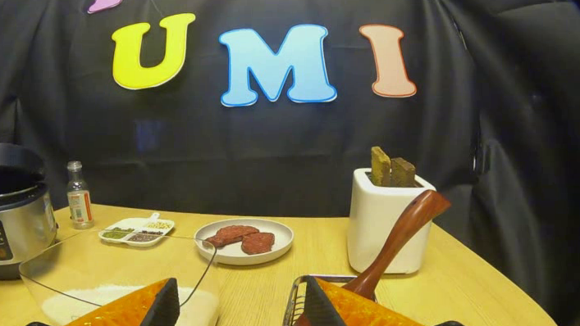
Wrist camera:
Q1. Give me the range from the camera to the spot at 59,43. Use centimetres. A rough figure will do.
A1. The camera is 65 centimetres from the spot at 59,43.

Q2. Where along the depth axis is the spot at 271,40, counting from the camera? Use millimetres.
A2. 735 millimetres from the camera.

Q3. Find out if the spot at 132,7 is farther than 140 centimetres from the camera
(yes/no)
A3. No.

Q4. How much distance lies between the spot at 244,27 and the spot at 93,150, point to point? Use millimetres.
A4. 692 millimetres

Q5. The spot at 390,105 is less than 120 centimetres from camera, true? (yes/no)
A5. Yes.

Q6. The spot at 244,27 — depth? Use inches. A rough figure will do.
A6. 29 inches from the camera.

